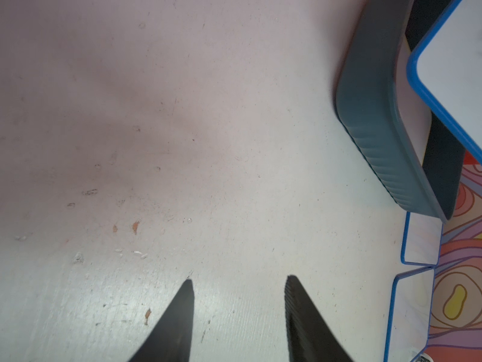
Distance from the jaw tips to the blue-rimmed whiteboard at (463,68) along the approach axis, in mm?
138

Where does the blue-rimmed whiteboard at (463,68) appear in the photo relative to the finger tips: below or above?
above

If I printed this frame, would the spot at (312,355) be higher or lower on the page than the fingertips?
lower

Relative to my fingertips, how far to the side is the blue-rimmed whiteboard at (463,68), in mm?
205 right

